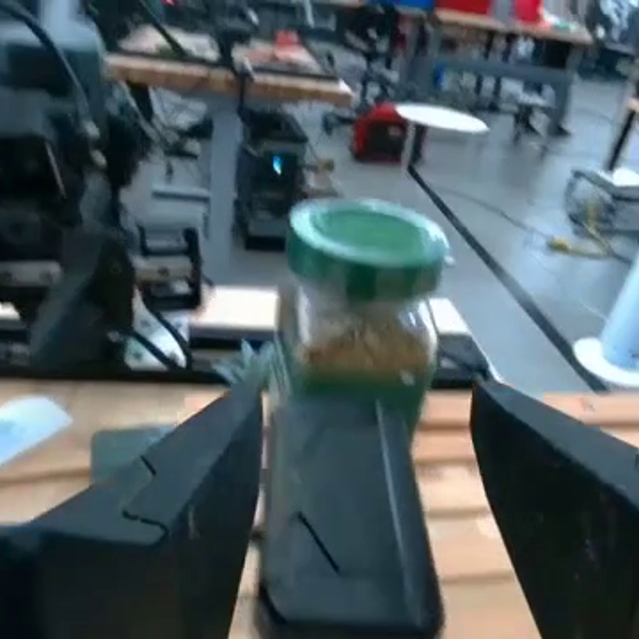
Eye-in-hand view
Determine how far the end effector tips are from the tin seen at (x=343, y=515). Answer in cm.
roughly 1.9 cm
